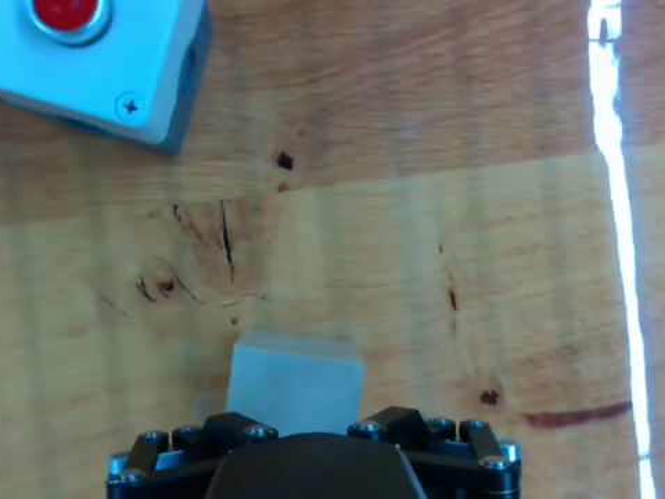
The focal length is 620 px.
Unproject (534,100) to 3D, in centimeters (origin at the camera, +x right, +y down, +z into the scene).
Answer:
(10.8, -8.0, 34.1)

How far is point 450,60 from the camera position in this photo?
1.107ft

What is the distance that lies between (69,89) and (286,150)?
119 millimetres

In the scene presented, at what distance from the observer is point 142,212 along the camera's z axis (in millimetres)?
325

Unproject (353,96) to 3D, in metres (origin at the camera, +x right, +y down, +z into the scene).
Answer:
(0.011, -0.081, 0.333)

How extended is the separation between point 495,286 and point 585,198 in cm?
6.8

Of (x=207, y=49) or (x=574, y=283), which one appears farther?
(x=574, y=283)

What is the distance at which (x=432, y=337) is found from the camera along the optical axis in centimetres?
33.7

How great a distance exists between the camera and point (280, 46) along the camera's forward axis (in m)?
0.330

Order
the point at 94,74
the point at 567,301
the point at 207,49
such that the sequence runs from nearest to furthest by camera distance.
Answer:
the point at 94,74, the point at 207,49, the point at 567,301

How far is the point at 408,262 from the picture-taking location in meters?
0.336

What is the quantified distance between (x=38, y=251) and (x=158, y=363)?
0.278 ft

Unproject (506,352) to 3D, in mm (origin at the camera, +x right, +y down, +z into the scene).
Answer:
(94, 56, 340)

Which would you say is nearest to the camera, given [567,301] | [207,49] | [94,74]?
[94,74]

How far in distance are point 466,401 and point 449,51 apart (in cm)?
18.7

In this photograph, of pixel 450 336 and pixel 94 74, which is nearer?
pixel 94 74

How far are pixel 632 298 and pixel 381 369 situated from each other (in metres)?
0.142

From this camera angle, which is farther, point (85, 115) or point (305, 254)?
point (305, 254)

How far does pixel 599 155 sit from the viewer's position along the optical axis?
13.54 inches

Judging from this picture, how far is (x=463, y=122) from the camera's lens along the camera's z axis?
0.338 m

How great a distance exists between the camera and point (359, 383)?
0.891 feet

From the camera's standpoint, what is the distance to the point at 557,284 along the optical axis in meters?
0.342

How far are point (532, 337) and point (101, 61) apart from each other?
251mm
